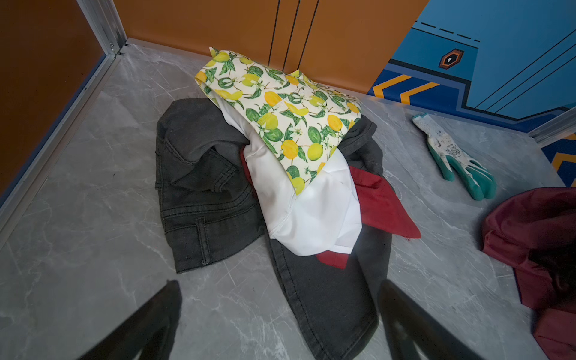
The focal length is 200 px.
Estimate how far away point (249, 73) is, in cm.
26.2
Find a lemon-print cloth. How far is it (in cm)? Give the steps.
Position in the image: (301, 115)
Edge pixels: (211, 61), (333, 151)
Size in pixels = √((333 − 211)² + (151 − 61)²) = 152 px
Physical size ≈ 19.3 cm
Distance = focal length × physical size ÷ size in pixels = 200 × 19.3 ÷ 152 = 25.4 cm
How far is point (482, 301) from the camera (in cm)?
33.6
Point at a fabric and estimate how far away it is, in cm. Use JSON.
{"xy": [315, 223], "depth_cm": 27.8}
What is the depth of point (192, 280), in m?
0.26
